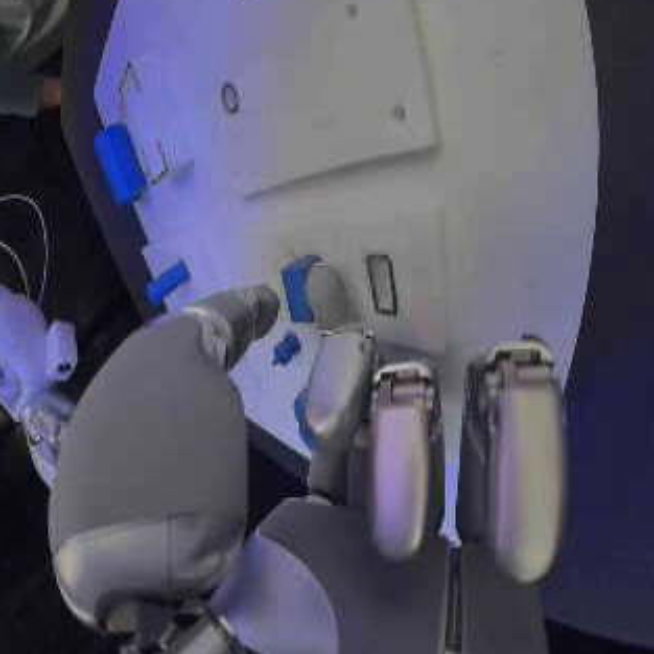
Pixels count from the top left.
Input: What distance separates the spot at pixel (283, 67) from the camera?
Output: 9.4 cm
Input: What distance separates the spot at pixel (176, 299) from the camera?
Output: 28.5 cm
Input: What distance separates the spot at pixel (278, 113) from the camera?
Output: 10.6 cm
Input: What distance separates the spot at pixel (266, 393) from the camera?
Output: 28.0 cm
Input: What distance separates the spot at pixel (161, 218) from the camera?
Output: 23.5 cm
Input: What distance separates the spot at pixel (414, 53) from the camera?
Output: 6.9 cm
